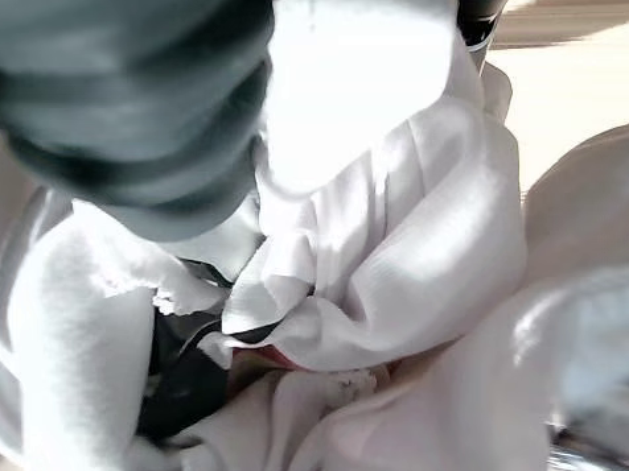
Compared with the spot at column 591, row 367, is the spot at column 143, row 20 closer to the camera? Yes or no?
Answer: Yes.
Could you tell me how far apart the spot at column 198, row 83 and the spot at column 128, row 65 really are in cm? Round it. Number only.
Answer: 1
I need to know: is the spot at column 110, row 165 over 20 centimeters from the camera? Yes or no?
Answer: No.
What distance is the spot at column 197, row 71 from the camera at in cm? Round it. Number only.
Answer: 7
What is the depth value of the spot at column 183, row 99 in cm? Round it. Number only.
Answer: 7
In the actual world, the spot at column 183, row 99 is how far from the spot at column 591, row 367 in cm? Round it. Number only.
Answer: 14
